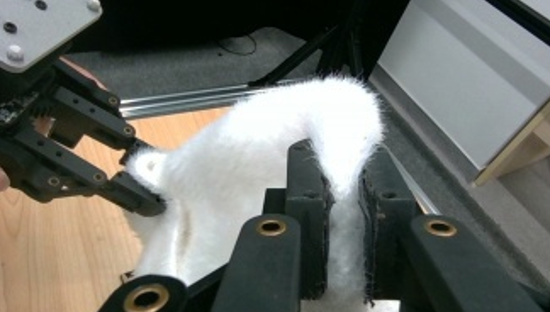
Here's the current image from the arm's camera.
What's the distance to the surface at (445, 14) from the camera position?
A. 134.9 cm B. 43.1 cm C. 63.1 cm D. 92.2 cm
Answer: A
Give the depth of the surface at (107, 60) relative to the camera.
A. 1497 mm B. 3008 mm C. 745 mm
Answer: A
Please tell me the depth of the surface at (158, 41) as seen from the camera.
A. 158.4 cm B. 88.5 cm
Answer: A
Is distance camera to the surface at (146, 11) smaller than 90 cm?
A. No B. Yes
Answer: A
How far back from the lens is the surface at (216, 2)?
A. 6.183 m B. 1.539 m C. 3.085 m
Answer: B
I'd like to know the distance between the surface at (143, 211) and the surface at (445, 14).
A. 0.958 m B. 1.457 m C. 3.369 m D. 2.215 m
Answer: B
